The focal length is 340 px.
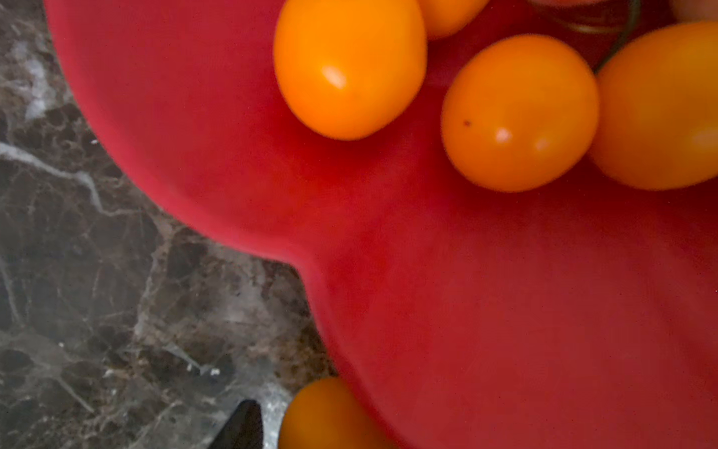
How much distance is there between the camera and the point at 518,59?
0.074 meters

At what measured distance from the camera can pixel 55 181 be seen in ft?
0.363

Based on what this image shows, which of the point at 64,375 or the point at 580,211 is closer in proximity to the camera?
the point at 580,211

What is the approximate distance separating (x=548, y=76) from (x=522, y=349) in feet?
0.172

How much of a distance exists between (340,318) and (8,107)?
0.466ft

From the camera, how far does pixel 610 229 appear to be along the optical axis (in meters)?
0.090

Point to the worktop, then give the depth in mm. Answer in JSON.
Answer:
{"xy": [13, 291], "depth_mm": 113}

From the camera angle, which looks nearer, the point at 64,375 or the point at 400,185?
the point at 400,185

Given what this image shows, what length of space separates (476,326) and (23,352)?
0.156m

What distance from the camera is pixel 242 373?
11.1cm

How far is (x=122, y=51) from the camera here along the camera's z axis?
0.060m

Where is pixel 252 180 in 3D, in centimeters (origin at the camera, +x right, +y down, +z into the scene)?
(-2.1, -0.8, 6.3)

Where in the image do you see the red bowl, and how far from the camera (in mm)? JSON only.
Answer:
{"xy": [531, 343], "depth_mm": 72}

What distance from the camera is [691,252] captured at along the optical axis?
0.086 meters

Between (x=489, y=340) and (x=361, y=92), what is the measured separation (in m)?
0.054

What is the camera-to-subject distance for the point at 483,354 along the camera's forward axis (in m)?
0.069

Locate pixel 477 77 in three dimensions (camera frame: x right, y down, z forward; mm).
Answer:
(26, -30, 77)

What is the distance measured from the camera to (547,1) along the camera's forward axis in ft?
0.274

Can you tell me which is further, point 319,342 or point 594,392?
point 319,342
